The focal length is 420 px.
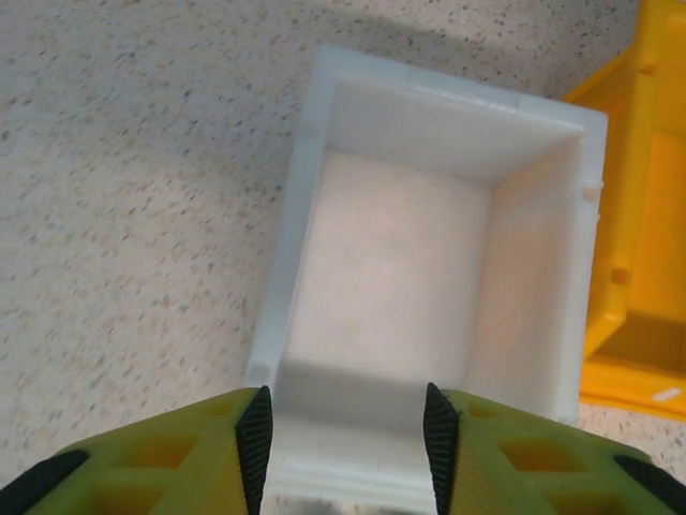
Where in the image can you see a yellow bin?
(643, 215)

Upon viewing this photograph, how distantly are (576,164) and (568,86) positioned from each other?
119mm

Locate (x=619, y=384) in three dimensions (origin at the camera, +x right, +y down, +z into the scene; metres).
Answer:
(0.135, 0.063, 0.202)

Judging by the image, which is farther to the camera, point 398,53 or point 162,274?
point 398,53

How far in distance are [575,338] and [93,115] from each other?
0.255m

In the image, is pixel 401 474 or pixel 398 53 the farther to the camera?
pixel 398 53

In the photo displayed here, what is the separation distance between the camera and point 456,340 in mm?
227

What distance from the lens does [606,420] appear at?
0.233 m

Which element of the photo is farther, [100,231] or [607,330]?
[100,231]

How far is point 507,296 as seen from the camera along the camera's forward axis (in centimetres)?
20.4

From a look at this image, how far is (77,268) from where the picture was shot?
8.36 inches

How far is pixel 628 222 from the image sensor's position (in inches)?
6.46

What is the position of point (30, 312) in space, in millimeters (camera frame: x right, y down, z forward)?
(-157, 28, 207)

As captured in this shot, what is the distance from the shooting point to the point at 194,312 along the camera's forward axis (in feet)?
0.706

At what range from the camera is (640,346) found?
238 mm

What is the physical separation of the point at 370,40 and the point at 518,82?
93mm

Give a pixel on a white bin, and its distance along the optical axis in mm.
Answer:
(391, 263), 228 mm

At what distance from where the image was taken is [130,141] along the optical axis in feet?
0.730

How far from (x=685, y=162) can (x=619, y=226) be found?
0.471 ft
